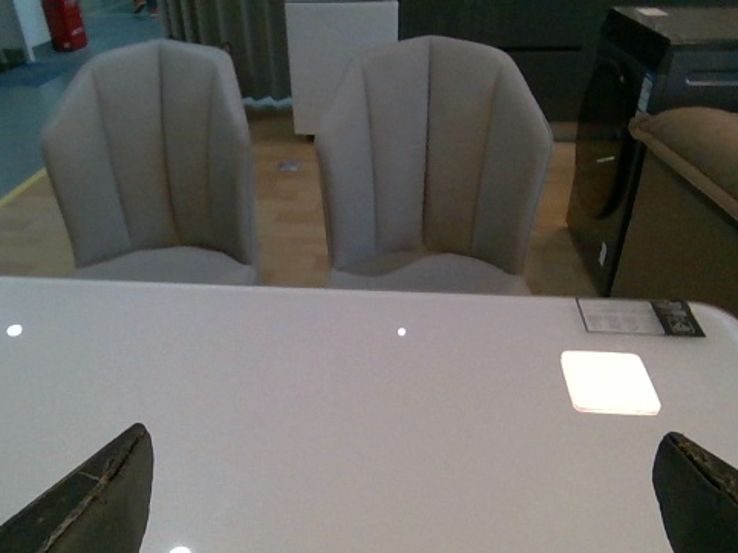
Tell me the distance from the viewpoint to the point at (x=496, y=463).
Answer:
54.8 cm.
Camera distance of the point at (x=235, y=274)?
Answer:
140.1 cm.
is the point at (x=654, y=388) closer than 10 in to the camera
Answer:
No.
